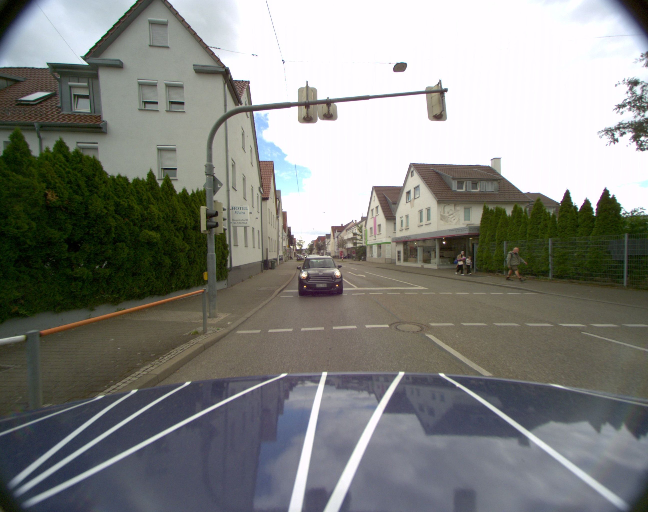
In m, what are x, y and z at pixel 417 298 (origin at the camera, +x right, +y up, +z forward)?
(3.54, -1.51, 8.75)

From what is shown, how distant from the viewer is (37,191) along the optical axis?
402cm

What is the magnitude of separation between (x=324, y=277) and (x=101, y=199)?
22.0 ft

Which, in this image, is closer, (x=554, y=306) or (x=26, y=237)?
(x=26, y=237)

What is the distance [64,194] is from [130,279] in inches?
89.5

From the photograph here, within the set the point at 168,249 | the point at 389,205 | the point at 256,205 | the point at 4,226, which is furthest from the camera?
the point at 389,205

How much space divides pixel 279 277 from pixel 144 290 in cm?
1059

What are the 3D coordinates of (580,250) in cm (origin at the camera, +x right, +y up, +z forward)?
(1172, 37, 1046)

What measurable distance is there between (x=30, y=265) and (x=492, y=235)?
19.6 meters

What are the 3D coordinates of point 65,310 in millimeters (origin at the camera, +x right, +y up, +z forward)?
(-5276, -1054, 4622)

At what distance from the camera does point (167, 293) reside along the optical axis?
6986 mm

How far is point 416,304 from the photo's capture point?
7653mm

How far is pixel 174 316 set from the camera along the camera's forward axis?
624cm

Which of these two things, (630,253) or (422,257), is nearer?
(630,253)

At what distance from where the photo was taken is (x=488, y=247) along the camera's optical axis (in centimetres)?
1525

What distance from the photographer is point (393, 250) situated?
33555 mm

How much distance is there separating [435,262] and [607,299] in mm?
15991

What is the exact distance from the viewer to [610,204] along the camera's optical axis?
9.59 m

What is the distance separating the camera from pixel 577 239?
10625 millimetres

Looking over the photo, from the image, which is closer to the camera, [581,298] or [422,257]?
[581,298]

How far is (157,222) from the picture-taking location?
6.30 metres

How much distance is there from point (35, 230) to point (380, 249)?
118 feet

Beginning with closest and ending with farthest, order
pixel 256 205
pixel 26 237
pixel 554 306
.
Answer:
pixel 26 237 < pixel 554 306 < pixel 256 205
